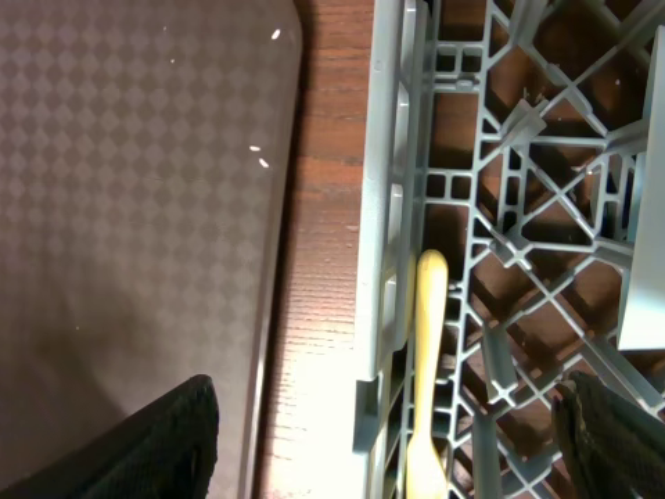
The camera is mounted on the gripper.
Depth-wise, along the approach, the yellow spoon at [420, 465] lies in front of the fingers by 11.3cm.
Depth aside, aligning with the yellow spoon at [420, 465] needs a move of 2.2cm right and 15.2cm down.
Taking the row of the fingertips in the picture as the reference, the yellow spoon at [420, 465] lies below it.
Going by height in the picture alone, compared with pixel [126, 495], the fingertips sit higher.
